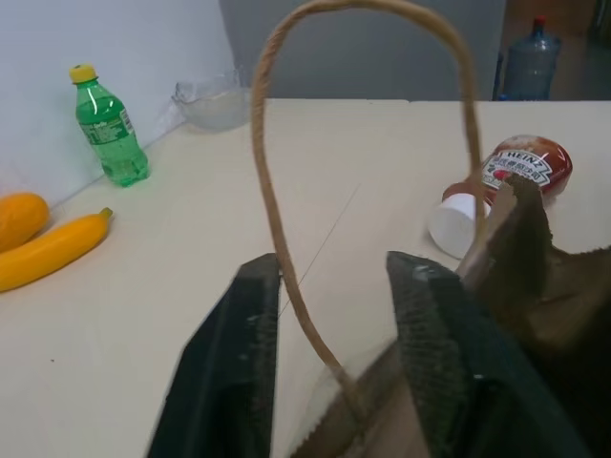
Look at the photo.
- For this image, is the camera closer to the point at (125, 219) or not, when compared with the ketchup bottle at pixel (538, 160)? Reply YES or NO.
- NO.
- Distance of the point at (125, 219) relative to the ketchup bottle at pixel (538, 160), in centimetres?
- 44.9 cm.
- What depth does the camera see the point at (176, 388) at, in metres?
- 0.066 m.
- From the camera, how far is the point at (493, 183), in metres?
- 0.313 m.
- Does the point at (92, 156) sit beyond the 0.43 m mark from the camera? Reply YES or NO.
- YES.
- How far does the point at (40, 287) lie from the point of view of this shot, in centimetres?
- 38.4 cm.
